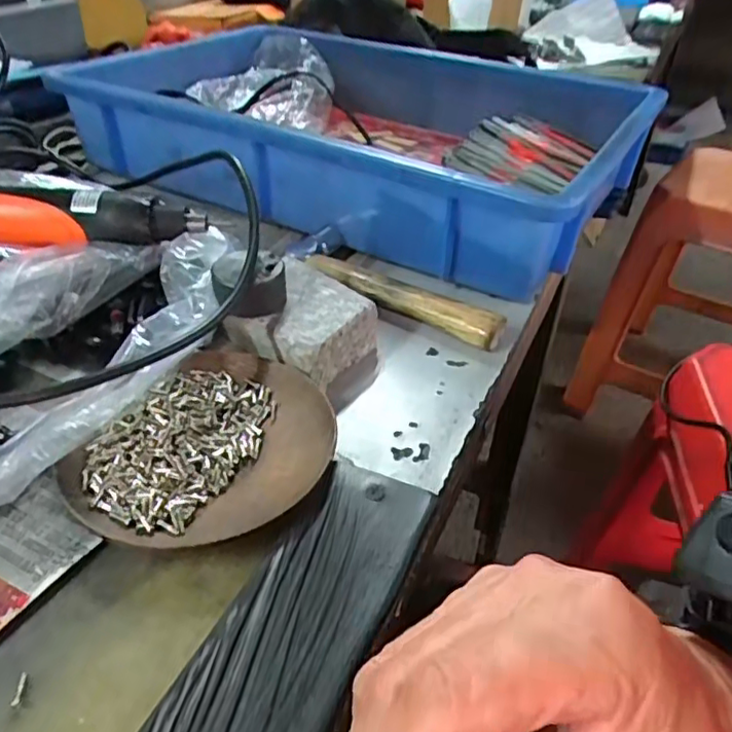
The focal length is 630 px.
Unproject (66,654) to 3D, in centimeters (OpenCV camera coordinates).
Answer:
(-10.1, 9.7, 21.4)

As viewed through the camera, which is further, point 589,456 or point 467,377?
point 589,456

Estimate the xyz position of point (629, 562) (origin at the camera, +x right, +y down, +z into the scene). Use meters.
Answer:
(0.375, 0.280, 0.901)

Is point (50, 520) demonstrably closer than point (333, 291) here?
Yes

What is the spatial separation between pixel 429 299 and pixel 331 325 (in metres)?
0.073

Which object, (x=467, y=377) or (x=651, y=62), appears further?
(x=651, y=62)

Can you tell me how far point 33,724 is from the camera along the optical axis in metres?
0.196

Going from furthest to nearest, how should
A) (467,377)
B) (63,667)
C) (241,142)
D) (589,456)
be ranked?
(589,456)
(241,142)
(467,377)
(63,667)

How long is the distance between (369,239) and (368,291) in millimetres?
75

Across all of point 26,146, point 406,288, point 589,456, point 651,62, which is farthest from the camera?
point 589,456

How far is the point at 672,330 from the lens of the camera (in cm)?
153.8

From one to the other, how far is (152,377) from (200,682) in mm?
150

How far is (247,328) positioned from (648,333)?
143.8 cm

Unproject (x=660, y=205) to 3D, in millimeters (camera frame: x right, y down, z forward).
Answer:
(508, -277, 1091)

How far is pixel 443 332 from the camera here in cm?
36.8

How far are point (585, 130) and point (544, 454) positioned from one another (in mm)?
795

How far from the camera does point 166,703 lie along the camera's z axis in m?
0.192

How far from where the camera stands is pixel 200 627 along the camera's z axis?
223mm

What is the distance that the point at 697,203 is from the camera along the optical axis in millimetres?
1045

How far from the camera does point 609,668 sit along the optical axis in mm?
134

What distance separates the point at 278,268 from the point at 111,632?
7.27 inches

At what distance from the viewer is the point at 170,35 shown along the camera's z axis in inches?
28.10

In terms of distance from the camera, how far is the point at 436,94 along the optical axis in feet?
2.149
